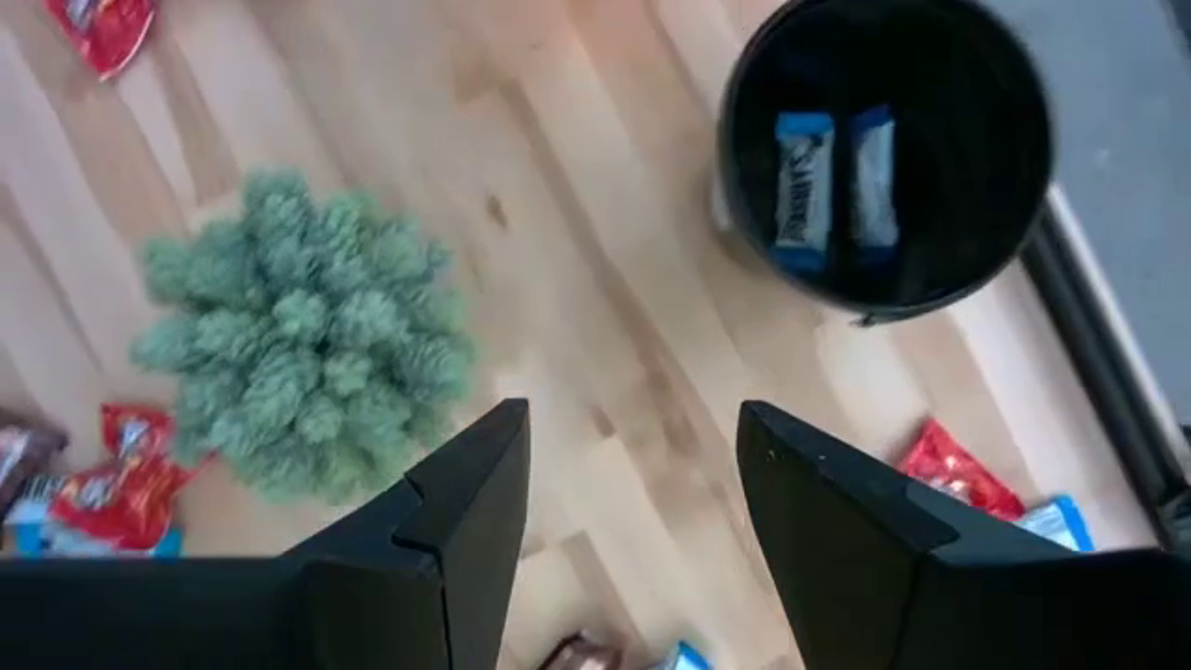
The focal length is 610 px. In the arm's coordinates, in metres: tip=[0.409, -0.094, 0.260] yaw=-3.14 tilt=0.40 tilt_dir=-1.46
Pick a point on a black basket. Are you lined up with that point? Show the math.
Black basket: at (977, 159)
Where the gripper would land: (630, 375)
Error right in the image ≈ 0.171 m
Error up in the image ≈ 0.111 m
Image right, in the arm's axes = (cos(yaw), sin(yaw)) = (cos(-3.14), sin(-3.14)) = (-1.000, -0.002)
Image up, in the arm's axes = (-sin(yaw), cos(yaw)) = (0.002, -1.000)
Move = error right × image right + error up × image up = 0.171 × (-1.000, -0.002) + 0.111 × (0.002, -1.000) = (-0.171, -0.111) m
New position = tip + move = (0.409, -0.094) + (-0.171, -0.111) = (0.238, -0.205) m
Distance to move = √((-0.171)² + (-0.111)²) = 0.204 m
Lined up (within 0.02 m)? 0.204 ≥ 0.02, so no
